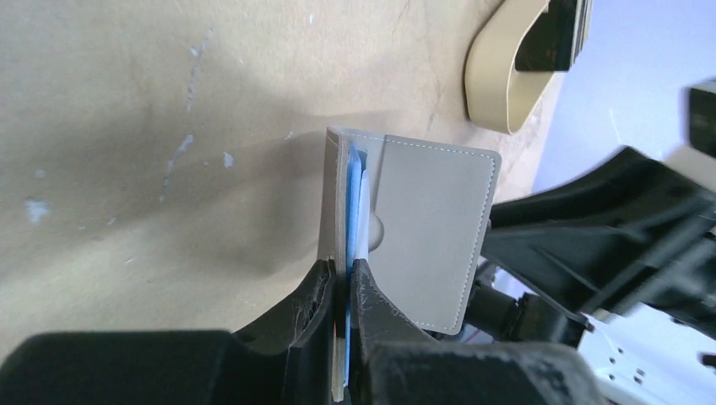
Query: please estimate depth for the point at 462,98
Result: 33.5 cm
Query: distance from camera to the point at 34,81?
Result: 10.9 cm
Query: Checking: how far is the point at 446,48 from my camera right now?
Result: 28.6 cm
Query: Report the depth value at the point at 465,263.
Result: 18.9 cm
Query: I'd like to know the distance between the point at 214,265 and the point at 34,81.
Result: 10.3 cm
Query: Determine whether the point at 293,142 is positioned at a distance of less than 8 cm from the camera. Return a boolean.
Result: false
